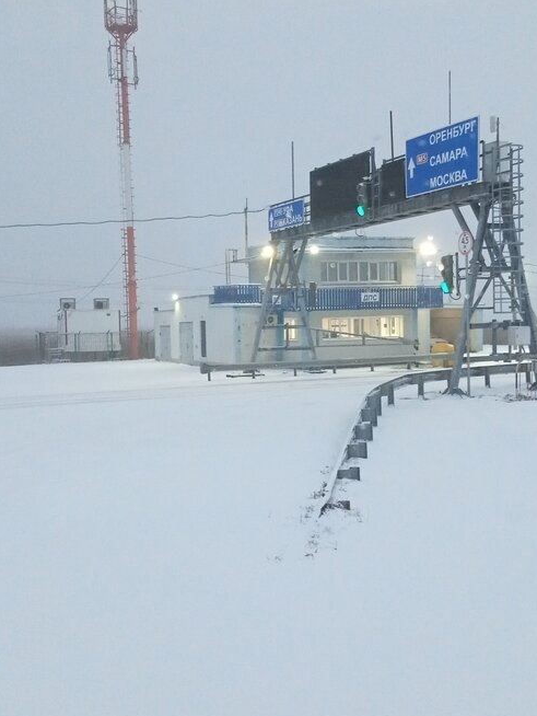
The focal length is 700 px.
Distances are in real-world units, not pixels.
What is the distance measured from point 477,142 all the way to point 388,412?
7.24 metres

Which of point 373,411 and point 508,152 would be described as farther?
point 508,152

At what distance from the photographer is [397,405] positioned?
59.4 feet

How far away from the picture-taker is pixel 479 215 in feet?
60.6

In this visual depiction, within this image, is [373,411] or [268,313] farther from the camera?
[268,313]

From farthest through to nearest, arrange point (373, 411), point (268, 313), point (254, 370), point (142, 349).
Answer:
point (142, 349)
point (268, 313)
point (254, 370)
point (373, 411)

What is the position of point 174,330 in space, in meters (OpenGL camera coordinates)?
(-5.42, 1.63, -40.83)

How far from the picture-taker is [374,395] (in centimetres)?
1554

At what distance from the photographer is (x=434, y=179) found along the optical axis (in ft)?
62.1

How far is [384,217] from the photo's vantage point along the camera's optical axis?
837 inches

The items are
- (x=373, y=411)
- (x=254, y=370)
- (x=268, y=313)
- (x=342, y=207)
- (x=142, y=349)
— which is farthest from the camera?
(x=142, y=349)

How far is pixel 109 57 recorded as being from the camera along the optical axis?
154 feet

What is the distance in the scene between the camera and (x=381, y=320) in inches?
1502

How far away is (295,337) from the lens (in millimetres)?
36958

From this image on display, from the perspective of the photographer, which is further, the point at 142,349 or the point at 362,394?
the point at 142,349

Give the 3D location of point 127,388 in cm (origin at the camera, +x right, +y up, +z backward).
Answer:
(-490, -104, -2467)

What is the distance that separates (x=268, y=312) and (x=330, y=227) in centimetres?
986

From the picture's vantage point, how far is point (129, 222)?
144 ft

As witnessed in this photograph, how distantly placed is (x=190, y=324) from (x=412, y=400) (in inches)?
833

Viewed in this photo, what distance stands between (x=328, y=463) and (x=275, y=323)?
78.8 feet

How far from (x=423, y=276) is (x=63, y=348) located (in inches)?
920

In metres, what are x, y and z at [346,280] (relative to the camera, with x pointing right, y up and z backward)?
(4.51, 4.47, -40.29)

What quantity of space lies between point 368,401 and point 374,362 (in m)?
17.3
